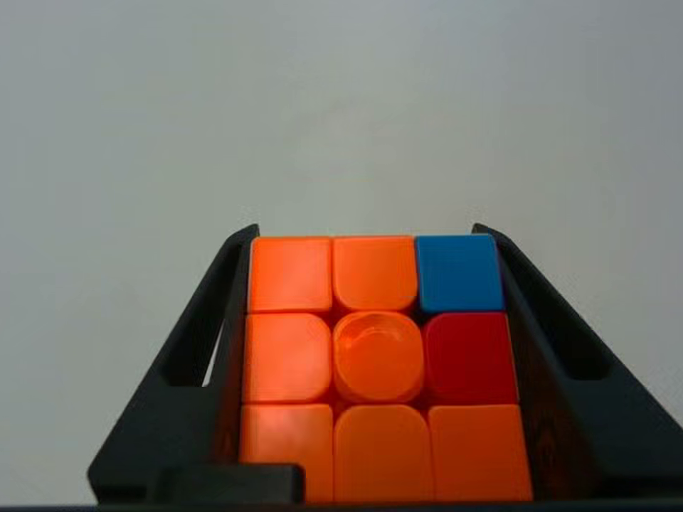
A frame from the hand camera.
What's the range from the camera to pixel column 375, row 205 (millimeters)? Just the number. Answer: 175
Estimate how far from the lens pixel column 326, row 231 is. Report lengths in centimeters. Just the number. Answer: 17.2
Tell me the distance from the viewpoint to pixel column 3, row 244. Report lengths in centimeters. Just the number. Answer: 17.6
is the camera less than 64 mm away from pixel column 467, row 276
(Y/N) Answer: N
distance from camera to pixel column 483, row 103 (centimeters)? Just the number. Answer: 19.3
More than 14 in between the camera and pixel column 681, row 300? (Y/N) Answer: N
